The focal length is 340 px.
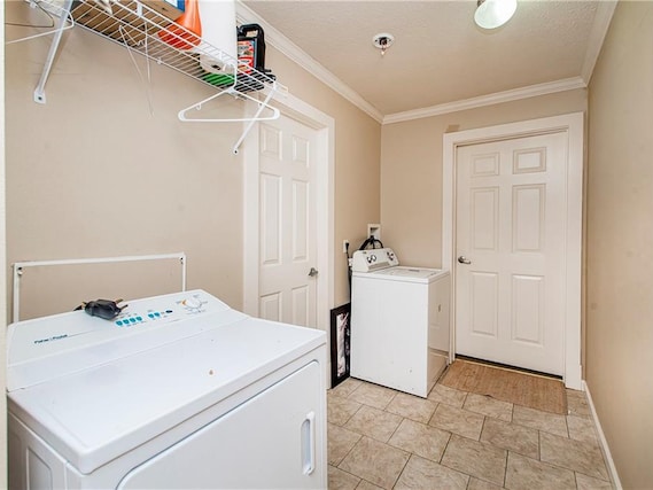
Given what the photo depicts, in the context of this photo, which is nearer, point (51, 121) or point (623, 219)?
point (51, 121)

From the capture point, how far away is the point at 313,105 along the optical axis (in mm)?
2366

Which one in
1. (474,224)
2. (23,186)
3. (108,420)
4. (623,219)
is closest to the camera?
(108,420)

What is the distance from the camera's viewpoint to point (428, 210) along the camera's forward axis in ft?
10.1

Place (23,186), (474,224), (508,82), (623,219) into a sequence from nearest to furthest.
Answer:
(23,186)
(623,219)
(508,82)
(474,224)

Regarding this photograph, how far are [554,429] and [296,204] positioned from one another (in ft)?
6.99

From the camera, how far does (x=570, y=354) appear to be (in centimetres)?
251

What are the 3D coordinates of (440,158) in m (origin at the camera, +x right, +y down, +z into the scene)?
(1.03, -0.78, 3.02)

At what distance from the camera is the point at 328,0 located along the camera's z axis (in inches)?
67.2

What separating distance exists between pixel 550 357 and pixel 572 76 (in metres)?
2.18

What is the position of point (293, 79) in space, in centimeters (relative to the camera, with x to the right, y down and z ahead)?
(-21, -107, 219)

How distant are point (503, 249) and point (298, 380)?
246 cm

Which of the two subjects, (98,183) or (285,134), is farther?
(285,134)

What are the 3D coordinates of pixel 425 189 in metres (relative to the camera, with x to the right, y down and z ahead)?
(0.92, -0.51, 3.10)

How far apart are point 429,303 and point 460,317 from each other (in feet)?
2.94

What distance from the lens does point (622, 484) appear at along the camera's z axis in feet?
4.59

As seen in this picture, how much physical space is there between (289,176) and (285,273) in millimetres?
649

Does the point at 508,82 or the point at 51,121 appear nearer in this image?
the point at 51,121

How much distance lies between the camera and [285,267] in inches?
87.6

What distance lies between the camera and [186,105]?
5.16ft

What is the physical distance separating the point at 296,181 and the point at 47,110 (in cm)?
138

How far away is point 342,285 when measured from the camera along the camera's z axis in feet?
8.85

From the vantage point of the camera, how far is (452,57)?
7.20 feet
